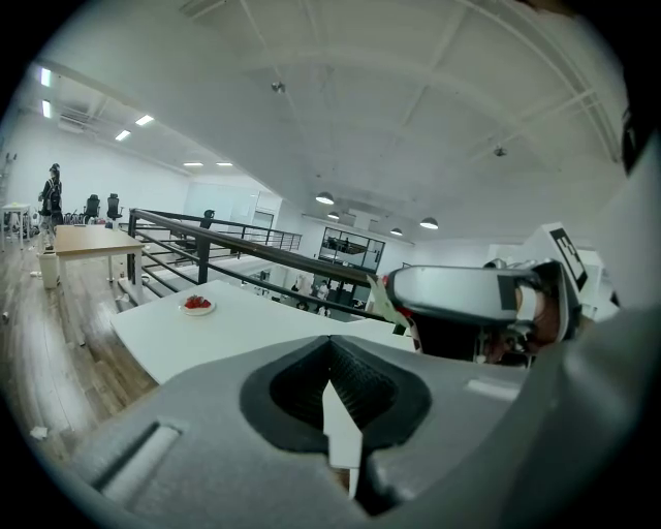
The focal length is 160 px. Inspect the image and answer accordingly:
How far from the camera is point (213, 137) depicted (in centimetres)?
173.7

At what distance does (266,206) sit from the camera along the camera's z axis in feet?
19.100

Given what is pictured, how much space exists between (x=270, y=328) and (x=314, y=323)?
0.211m

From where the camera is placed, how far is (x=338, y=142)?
343.4cm

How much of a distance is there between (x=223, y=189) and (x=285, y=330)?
7027mm

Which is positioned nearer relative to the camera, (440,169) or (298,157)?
(440,169)

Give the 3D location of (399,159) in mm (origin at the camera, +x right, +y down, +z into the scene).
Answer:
(1811, -2667, 3440)

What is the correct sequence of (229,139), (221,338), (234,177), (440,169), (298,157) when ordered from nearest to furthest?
1. (221,338)
2. (229,139)
3. (440,169)
4. (298,157)
5. (234,177)

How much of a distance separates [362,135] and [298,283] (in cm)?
740.2

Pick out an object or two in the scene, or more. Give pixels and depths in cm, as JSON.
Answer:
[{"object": "plate", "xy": [197, 311], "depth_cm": 48.3}]

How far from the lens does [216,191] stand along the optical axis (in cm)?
528.1

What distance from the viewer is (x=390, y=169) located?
3965mm

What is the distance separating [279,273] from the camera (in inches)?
334.89

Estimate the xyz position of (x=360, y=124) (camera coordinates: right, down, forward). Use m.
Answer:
(0.681, -2.977, 2.698)

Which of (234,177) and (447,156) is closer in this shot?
(447,156)

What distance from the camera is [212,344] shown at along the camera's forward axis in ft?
1.255

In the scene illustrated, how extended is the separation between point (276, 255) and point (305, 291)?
8.102 meters

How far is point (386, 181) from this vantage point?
4.550m
